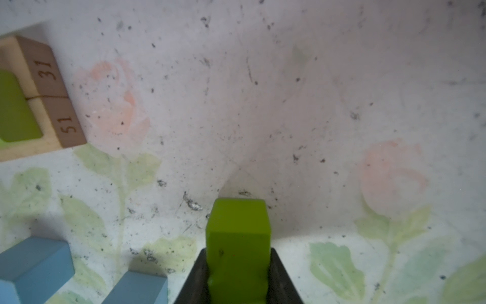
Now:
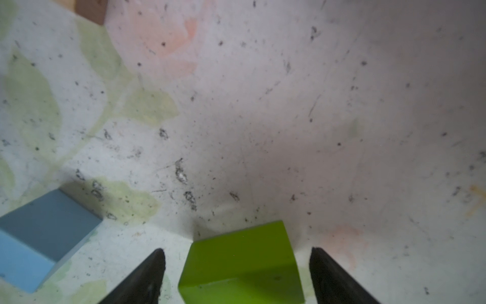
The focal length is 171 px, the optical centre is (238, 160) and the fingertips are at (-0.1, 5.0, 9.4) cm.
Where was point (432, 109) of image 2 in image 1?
out of view
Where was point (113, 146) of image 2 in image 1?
[139, 216]
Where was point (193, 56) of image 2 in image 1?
[142, 114]
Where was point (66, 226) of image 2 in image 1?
[141, 295]
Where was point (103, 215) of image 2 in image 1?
[165, 273]
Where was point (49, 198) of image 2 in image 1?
[124, 279]
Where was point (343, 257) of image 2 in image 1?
[399, 179]
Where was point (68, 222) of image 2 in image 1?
[142, 291]
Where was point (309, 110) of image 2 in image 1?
[248, 76]
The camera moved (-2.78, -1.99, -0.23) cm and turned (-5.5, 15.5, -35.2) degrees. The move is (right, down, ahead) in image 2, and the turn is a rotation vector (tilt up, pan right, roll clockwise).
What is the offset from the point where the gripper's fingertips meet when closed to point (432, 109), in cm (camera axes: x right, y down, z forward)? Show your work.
Match in image 1: out of view, so can't triangulate
Depth by eye ≈ 8.5 cm
Right of the camera = (x − centre x) × depth ÷ focal length = (432 − 238) × 8.5 ÷ 171 = 9.6 cm
Down from the camera = (y − centre y) × depth ÷ focal length = (109 − 160) × 8.5 ÷ 171 = -2.5 cm
From the fingertips = (right, down, depth) − fingertips = (9.6, -2.5, 8.5) − (-0.1, 5.0, 9.4) = (9.7, -7.5, -0.9) cm
Between the fingers? no
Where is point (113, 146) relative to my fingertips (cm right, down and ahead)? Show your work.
Match in image 1: (139, 216)
Lens distortion: small
Corrected for the turn = (139, 216) rotated by (5.5, -15.5, 35.2) degrees = (53, 112)
Shift in x = 53 − 113 = -60 px
Pixels from centre = 53 − 238 = -185 px
Depth = (focal length × move right − pixels from centre × move ahead) ÷ shift = (171 × (-2.78) − (-185) × (-0.23)) ÷ (-60) = (-475.38 − 42.55) ÷ (-60) = -517.93 ÷ (-60) = 8.6 cm
Right of the camera = (x − centre x) × depth ÷ focal length = (113 − 238) × 8.6 ÷ 171 = -6.3 cm
Down from the camera = (y − centre y) × depth ÷ focal length = (146 − 160) × 8.6 ÷ 171 = -0.7 cm
From the fingertips = (right, down, depth) − fingertips = (-6.3, -0.7, 8.6) − (-0.1, 5.0, 9.4) = (-6.2, -5.7, -0.8) cm
Between the fingers? no
